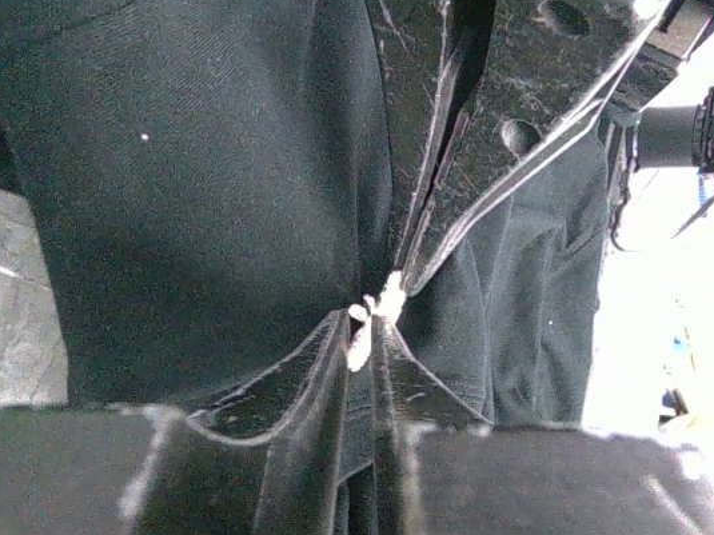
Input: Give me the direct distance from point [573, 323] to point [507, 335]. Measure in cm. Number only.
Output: 7.5
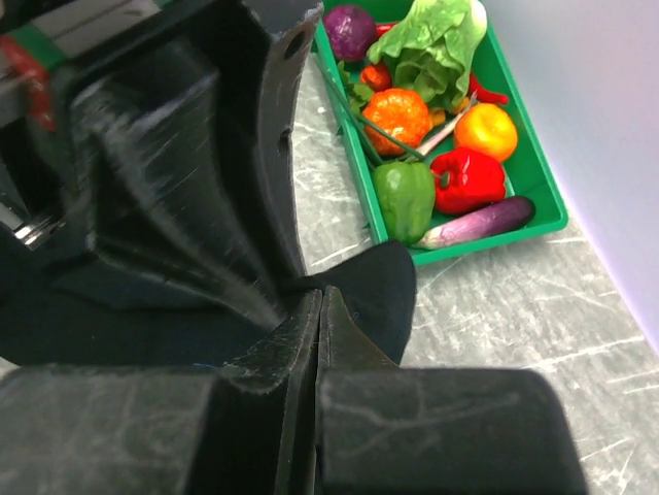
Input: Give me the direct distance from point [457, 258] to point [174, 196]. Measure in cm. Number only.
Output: 45.5
